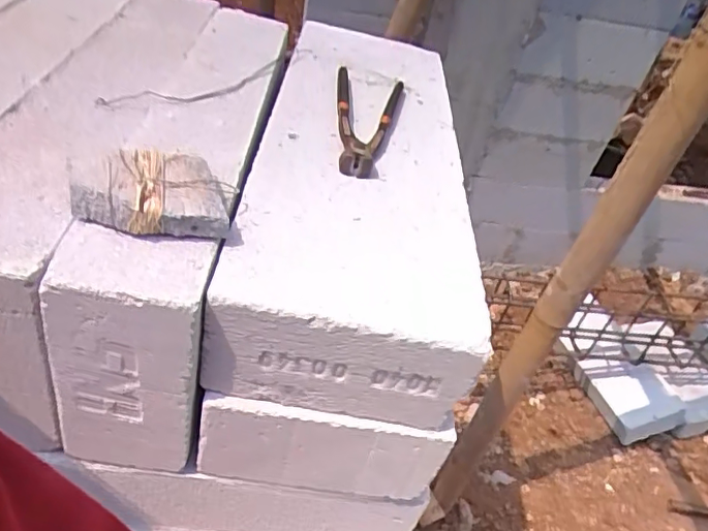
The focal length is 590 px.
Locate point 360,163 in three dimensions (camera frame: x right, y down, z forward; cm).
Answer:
(0.5, -8.9, 51.5)

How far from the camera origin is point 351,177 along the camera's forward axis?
0.520 meters

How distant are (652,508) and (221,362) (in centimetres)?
172.2

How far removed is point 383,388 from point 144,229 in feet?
0.663

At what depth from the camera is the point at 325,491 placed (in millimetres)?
510

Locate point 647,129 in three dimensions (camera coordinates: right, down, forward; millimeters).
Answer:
(414, -191, 828)

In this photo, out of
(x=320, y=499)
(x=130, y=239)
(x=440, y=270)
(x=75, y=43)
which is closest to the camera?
(x=130, y=239)

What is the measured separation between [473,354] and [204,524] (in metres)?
0.318

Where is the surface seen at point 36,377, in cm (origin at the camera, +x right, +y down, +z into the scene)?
(-22.4, 7.9, 41.4)

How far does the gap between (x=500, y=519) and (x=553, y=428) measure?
333 millimetres

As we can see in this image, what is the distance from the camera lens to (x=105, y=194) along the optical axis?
39.1 centimetres

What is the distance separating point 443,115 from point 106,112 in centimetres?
33.4

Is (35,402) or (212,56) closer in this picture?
(35,402)

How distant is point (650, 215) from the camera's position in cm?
206.8

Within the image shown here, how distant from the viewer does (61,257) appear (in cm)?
36.8

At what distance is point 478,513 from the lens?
185.5 centimetres

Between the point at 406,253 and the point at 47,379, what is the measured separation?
0.905 ft

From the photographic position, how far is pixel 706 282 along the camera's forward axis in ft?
7.830

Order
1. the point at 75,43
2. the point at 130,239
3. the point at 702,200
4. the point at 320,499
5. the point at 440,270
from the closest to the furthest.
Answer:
the point at 130,239 < the point at 440,270 < the point at 320,499 < the point at 75,43 < the point at 702,200

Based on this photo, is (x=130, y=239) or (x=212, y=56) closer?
(x=130, y=239)

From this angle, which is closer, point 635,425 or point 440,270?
point 440,270

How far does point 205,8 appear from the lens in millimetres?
636

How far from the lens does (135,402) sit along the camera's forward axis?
42.9 cm
